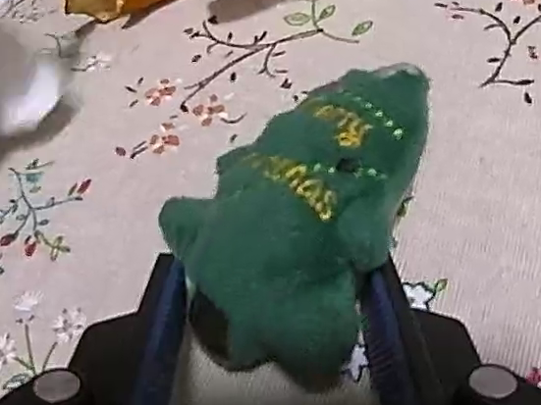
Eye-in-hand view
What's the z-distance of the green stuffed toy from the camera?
Depth: 107 mm.

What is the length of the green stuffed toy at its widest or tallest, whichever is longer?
Maybe 64 mm.

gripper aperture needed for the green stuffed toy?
Roughly 36 mm.

